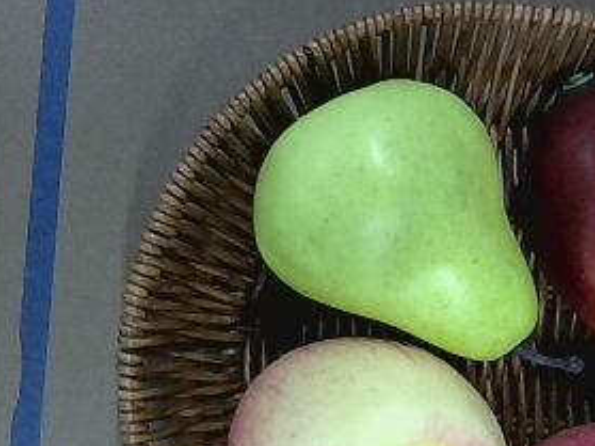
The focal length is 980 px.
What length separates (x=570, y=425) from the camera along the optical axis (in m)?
0.349

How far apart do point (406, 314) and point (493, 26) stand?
9.7cm

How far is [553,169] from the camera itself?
317mm

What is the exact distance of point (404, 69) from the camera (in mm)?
325

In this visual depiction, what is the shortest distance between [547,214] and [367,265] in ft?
0.230

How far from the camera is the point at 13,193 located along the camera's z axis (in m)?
0.332

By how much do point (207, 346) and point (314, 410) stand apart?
0.062 meters

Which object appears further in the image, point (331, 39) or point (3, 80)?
point (3, 80)

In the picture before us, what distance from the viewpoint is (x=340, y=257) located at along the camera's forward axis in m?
0.287

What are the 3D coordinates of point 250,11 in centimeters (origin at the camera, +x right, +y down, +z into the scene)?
(-1.7, -7.5, 34.6)

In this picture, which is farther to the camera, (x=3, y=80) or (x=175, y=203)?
(x=3, y=80)

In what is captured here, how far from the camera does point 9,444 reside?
332mm

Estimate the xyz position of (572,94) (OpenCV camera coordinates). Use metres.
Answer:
(0.086, -0.041, 0.320)

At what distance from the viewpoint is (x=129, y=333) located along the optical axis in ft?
0.979

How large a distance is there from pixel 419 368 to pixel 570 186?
76 millimetres

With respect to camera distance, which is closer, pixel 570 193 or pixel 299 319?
pixel 570 193

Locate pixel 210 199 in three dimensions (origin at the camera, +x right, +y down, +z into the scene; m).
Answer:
(-0.028, -0.007, 0.309)

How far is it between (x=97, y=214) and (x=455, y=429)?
5.47 inches

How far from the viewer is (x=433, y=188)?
0.926ft

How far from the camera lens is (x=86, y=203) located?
1.103 ft

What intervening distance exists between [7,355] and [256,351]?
3.36 inches
